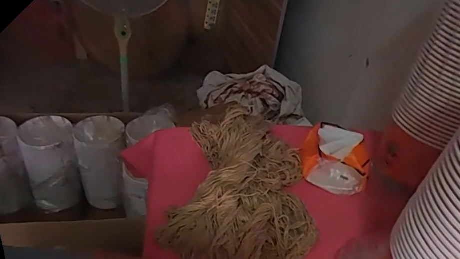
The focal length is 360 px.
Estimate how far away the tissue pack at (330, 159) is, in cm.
67.8
